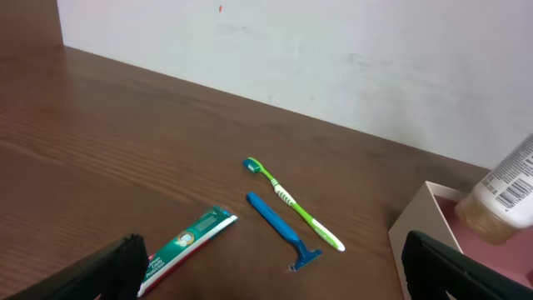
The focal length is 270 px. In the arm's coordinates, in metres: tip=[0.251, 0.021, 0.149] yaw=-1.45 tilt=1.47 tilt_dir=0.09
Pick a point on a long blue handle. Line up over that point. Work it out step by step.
Long blue handle: pixel (286, 232)
Where the gripper would land: below the picture
Gap right in the picture ≈ 0.060 m
Gap up in the picture ≈ 0.143 m
Picture right, in the arm's axes = (cos(yaw), sin(yaw)) = (cos(-1.45), sin(-1.45)) = (0.121, -0.993)
Picture up, in the arm's axes = (-sin(yaw), cos(yaw)) = (0.993, 0.121)
Move = gap right × picture right + gap up × picture up = 0.060 × (0.121, -0.993) + 0.143 × (0.993, 0.121) = (0.149, -0.042) m
New position = tip + move = (0.251, 0.021) + (0.149, -0.042) = (0.400, -0.021) m
Distance to move = √(0.149² + (-0.042)²) = 0.155 m
Already lined up (within 0.02 m)? 0.155 ≥ 0.02, so no
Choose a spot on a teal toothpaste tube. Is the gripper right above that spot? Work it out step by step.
Teal toothpaste tube: pixel (217, 219)
Where the gripper would land: below the picture
Gap right in the picture ≈ -0.016 m
Gap up in the picture ≈ 0.147 m
Picture right, in the arm's axes = (cos(yaw), sin(yaw)) = (cos(-1.45), sin(-1.45)) = (0.121, -0.993)
Picture up, in the arm's axes = (-sin(yaw), cos(yaw)) = (0.993, 0.121)
Move = gap right × picture right + gap up × picture up = -0.016 × (0.121, -0.993) + 0.147 × (0.993, 0.121) = (0.144, 0.034) m
New position = tip + move = (0.251, 0.021) + (0.144, 0.034) = (0.395, 0.055) m
Distance to move = √(0.144² + 0.034²) = 0.148 m
Lined up (within 0.02 m)? 0.148 ≥ 0.02, so no
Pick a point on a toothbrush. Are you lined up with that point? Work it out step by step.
Toothbrush: pixel (252, 165)
Where the gripper would land: below the picture
Gap right in the picture ≈ 0.017 m
Gap up in the picture ≈ 0.263 m
Picture right, in the arm's axes = (cos(yaw), sin(yaw)) = (cos(-1.45), sin(-1.45)) = (0.121, -0.993)
Picture up, in the arm's axes = (-sin(yaw), cos(yaw)) = (0.993, 0.121)
Move = gap right × picture right + gap up × picture up = 0.017 × (0.121, -0.993) + 0.263 × (0.993, 0.121) = (0.263, 0.015) m
New position = tip + move = (0.251, 0.021) + (0.263, 0.015) = (0.514, 0.036) m
Distance to move = √(0.263² + 0.015²) = 0.263 m
Lined up (within 0.02 m)? 0.263 ≥ 0.02, so no
